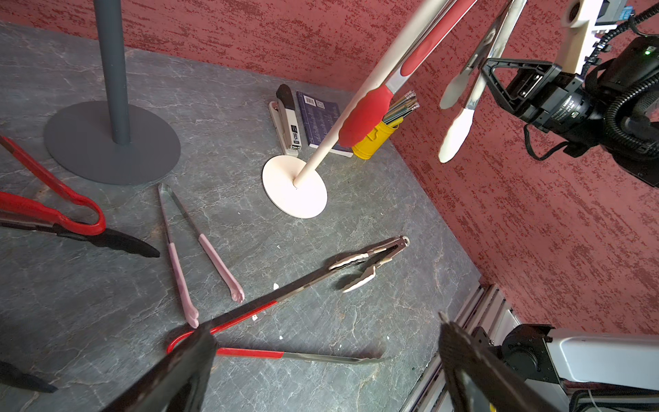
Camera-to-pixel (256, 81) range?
~569 mm
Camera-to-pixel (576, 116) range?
~319 mm
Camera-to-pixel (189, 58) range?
~491 mm
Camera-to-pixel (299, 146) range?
~484 mm
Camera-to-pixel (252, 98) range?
~525 mm
